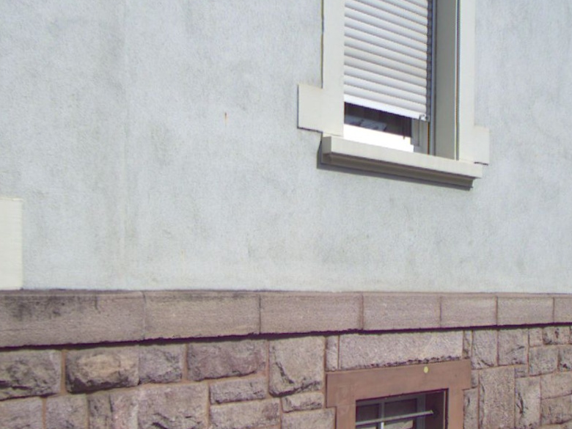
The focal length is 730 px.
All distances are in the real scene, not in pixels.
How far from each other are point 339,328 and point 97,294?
57.2 inches

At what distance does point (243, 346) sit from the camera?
3.58 meters

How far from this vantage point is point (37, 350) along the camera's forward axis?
9.44ft

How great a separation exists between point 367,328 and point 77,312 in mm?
1782

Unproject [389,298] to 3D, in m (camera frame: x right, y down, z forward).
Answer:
(0.60, 0.48, 4.23)

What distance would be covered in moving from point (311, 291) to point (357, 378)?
590 millimetres

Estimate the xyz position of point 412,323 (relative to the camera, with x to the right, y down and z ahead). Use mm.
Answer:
(760, 633, 4347)

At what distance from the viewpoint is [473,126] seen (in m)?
4.93

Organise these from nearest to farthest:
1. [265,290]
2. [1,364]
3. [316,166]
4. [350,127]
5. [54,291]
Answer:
[1,364] → [54,291] → [265,290] → [316,166] → [350,127]

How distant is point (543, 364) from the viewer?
17.3 feet

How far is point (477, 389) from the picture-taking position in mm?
4811

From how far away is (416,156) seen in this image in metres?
4.48

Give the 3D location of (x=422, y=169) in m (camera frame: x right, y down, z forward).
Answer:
(0.84, -0.26, 4.55)

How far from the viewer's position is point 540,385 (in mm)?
5200

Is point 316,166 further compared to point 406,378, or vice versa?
point 406,378

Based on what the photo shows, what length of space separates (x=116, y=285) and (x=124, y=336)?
0.24 metres

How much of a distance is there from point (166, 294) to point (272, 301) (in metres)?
0.61

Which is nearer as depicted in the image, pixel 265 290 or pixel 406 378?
pixel 265 290

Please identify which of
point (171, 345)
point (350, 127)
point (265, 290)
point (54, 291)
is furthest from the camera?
point (350, 127)

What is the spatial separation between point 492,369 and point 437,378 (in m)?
0.57

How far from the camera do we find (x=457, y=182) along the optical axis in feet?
15.8

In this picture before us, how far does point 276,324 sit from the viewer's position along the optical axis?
12.1 feet

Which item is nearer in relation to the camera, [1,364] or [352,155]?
[1,364]
